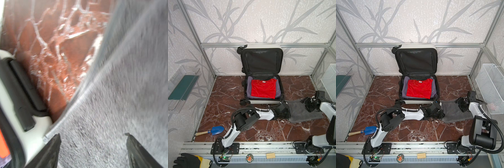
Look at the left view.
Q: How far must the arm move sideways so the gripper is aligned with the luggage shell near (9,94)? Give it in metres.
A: Should be 0.177 metres to the left.
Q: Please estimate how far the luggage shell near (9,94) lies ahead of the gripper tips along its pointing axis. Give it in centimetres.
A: About 11.4 centimetres along the axis.
